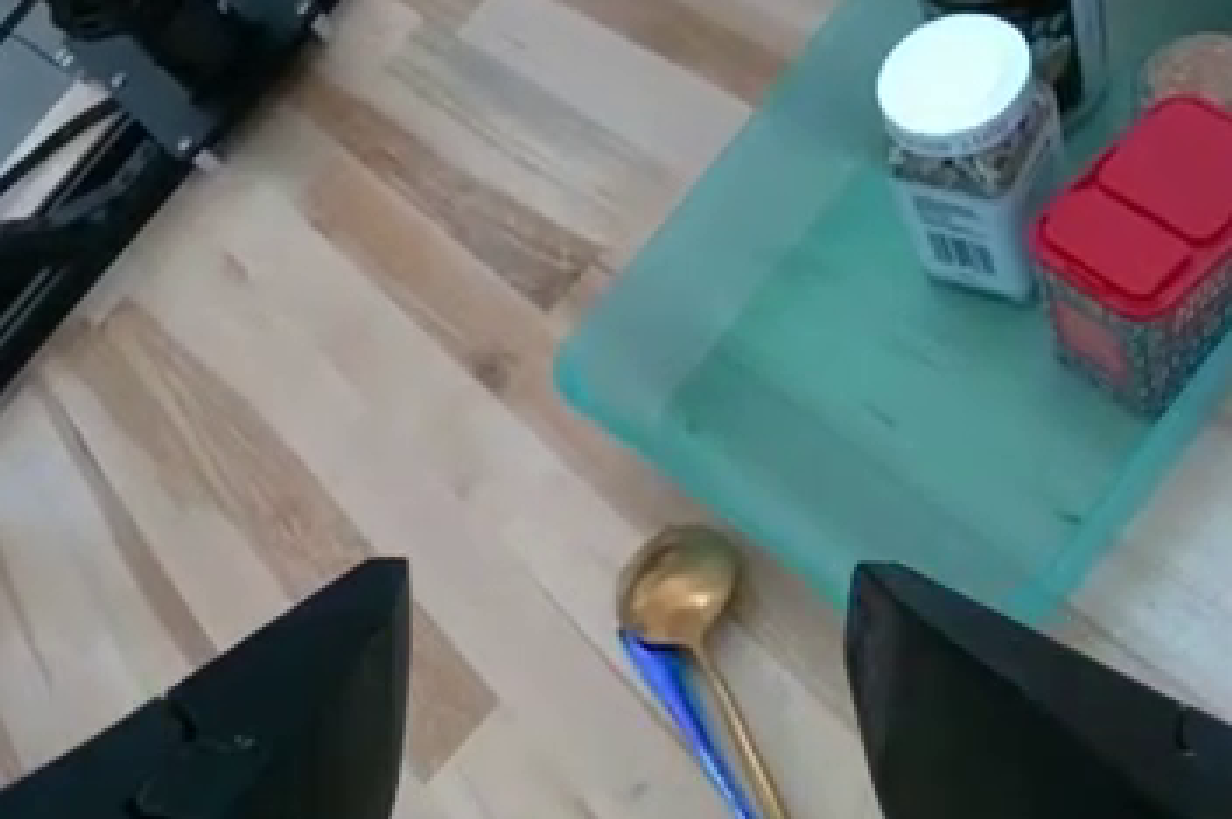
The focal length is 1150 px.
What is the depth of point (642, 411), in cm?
46.8
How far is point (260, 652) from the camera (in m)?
0.08
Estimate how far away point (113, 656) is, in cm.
57.0
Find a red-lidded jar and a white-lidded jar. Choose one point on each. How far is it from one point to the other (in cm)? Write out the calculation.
Red-lidded jar: at (1160, 236), depth ≈ 32.1 cm
White-lidded jar: at (964, 103), depth ≈ 33.9 cm
Difference across the image ≈ 6.5 cm
Depth difference = 33.9 − 32.1 = 1.8 cm
Total distance = √(difference across the image² + depth difference²) = √(6.5² + 1.8²) = 6.7 cm
